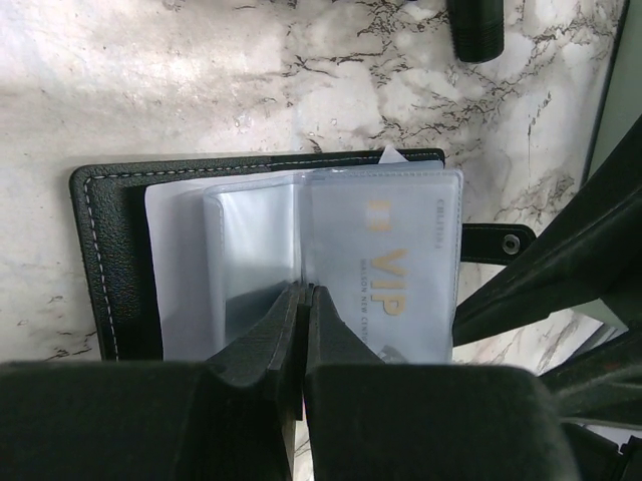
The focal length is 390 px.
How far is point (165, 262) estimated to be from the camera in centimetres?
11.5

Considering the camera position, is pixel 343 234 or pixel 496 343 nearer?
pixel 343 234

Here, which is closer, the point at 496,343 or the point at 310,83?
the point at 310,83

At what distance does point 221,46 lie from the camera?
0.380 ft

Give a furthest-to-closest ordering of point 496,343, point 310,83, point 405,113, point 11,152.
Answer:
point 496,343, point 405,113, point 310,83, point 11,152

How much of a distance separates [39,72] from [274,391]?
0.298 ft

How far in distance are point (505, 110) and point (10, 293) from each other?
0.25 metres

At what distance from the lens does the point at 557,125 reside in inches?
11.20

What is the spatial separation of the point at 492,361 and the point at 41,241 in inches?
11.82

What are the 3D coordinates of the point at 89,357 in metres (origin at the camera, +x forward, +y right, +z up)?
(0.111, -0.067, -0.032)

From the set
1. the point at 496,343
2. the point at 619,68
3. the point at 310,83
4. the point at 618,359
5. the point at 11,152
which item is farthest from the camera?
the point at 619,68

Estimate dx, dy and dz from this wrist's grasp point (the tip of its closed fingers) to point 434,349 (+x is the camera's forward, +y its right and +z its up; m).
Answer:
(0.002, 0.049, -0.021)

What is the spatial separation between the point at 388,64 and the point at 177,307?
12.5 cm

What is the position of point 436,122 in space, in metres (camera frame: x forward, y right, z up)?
(0.191, 0.055, 0.060)

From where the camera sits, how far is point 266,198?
13.2 centimetres

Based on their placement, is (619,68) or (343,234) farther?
(619,68)

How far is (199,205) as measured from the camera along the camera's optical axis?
0.12 m

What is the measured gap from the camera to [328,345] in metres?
0.09

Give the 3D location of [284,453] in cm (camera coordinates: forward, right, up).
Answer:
(7.2, -0.7, -3.8)

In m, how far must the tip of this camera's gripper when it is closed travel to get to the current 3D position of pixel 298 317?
0.04

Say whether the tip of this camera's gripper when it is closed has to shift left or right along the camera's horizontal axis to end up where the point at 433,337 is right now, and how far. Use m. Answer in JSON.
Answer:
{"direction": "right", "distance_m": 0.048}

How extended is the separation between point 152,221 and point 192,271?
0.066ft

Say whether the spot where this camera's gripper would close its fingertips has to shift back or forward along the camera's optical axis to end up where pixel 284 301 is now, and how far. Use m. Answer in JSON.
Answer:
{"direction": "back", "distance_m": 0.027}

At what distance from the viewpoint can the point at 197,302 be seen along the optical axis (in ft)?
0.41

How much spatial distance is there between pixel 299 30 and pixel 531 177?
212 mm

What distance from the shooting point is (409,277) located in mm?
145

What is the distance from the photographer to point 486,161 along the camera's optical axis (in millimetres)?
230
